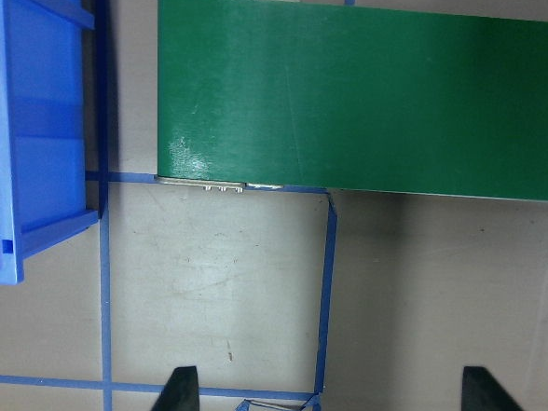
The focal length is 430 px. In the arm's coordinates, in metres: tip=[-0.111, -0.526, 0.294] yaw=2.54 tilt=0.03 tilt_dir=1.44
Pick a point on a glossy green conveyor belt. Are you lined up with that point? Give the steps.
Glossy green conveyor belt: at (282, 92)
Spot straight below the gripper: (310, 234)
Offset right in the image ≈ -0.023 m
Offset up in the image ≈ 0.136 m
Image right, in the arm's axes = (cos(yaw), sin(yaw)) = (cos(2.54), sin(2.54)) = (-0.824, 0.566)
Image up, in the arm's axes = (-sin(yaw), cos(yaw)) = (-0.566, -0.824)
Move = offset right × image right + offset up × image up = -0.023 × (-0.824, 0.566) + 0.136 × (-0.566, -0.824) = (-0.058, -0.125) m
Target = tip + move = (-0.111, -0.526) + (-0.058, -0.125) = (-0.169, -0.651) m
Length of the move = √((-0.058)² + (-0.125)²) = 0.138 m
Lined up (within 0.02 m)? 0.138 ≥ 0.02, so no
